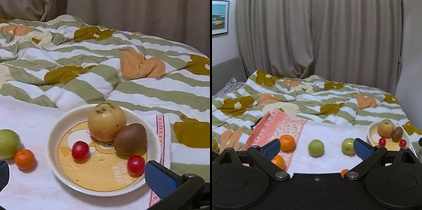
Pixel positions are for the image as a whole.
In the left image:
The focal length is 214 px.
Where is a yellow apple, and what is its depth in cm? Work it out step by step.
Location: (106, 122)
Opposite edges: (92, 137), (118, 106)
Size in the image = √((118 − 92)² + (137 − 106)²) = 40 px
Physical size ≈ 7.2 cm
Distance = focal length × physical size / size in the image = 214 × 7.2 / 40 = 38.5 cm
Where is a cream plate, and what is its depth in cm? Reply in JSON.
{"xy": [61, 122], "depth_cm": 40.7}
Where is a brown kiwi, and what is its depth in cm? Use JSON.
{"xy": [130, 139], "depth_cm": 35.1}
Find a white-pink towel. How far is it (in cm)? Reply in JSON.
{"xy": [29, 193], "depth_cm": 32.9}
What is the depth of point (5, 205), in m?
0.311
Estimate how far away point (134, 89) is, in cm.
84.3
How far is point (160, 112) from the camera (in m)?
0.658
